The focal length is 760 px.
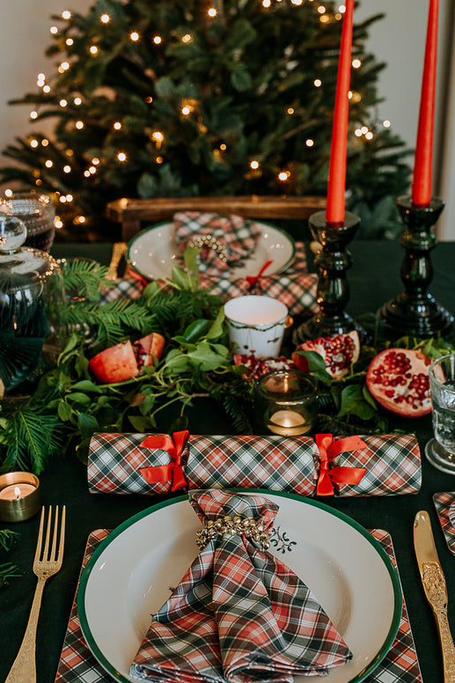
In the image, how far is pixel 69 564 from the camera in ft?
2.27

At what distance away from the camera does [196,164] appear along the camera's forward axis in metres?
1.90

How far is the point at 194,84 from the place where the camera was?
6.33 ft

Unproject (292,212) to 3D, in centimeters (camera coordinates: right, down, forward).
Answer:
(13, -25, 147)

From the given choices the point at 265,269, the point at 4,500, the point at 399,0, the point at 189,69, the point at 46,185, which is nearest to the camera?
the point at 4,500

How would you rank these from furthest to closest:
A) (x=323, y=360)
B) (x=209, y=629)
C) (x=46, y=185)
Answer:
(x=46, y=185)
(x=323, y=360)
(x=209, y=629)

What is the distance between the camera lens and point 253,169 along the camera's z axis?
1.96 meters

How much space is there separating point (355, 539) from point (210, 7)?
1638 millimetres

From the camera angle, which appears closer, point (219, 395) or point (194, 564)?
point (194, 564)

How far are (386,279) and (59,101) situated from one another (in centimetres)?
132

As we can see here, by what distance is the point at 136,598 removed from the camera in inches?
24.9

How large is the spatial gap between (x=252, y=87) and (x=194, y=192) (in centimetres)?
31

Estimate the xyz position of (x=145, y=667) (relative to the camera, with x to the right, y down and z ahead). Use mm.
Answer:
(-58, 231, 553)

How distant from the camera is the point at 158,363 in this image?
0.93 m

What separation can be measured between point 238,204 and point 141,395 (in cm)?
68

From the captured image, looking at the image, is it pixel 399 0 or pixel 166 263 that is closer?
pixel 166 263

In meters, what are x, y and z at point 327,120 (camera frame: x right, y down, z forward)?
(0.27, -0.59, 2.01)

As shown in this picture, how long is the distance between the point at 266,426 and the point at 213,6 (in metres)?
1.46

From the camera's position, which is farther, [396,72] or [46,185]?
[396,72]

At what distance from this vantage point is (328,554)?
671 millimetres

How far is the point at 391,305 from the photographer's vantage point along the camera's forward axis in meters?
1.03

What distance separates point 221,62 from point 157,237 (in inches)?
28.9

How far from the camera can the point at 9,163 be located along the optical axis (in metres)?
2.86
